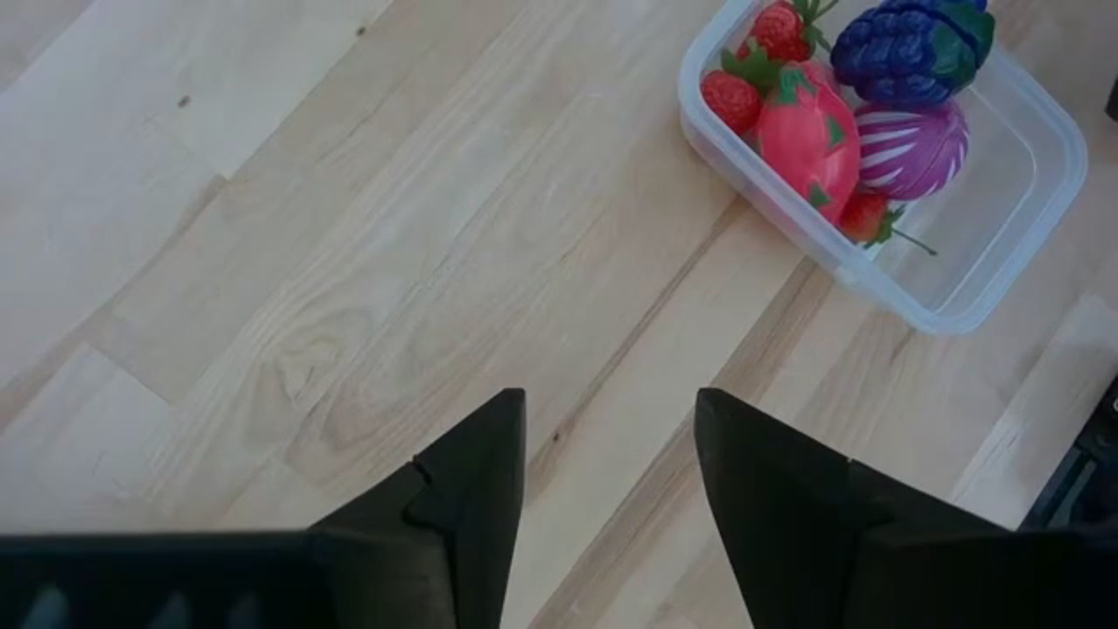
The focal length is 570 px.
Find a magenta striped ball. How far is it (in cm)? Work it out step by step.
Location: (914, 140)
Endpoints: (911, 113), (917, 198)
Size in pixels = √((917 - 911)² + (198 - 113)²) = 85 px
True size ≈ 3.9 cm
Depth = focal length · true size / size in pixels = 570 · 3.9 / 85 = 26.2 cm
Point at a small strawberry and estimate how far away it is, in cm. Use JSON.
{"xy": [867, 219], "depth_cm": 27.0}
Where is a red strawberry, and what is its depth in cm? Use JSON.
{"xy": [731, 96], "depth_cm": 25.2}
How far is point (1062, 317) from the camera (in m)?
0.307
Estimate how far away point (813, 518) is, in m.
0.066
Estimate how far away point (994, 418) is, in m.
0.298
